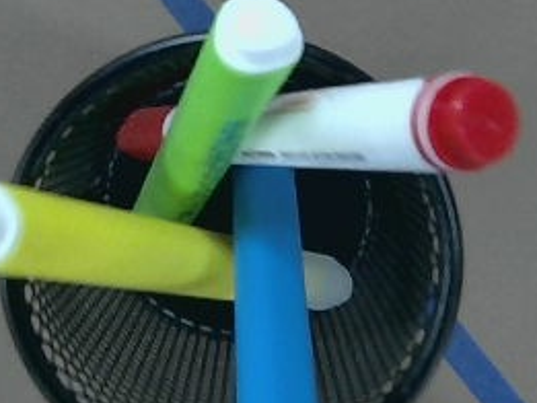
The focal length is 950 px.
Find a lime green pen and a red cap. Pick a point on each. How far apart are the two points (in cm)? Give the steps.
Lime green pen: at (249, 54), depth ≈ 14.9 cm
Red cap: at (474, 120), depth ≈ 12.7 cm
Gap in the image plane ≈ 3.1 cm
Depth gap = 14.9 - 12.7 = 2.2 cm
Total distance = √(gap in the image plane² + depth gap²) = √(3.1² + 2.2²) = 3.8 cm
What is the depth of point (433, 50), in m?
0.275
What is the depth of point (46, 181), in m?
0.197
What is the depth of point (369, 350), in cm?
20.9
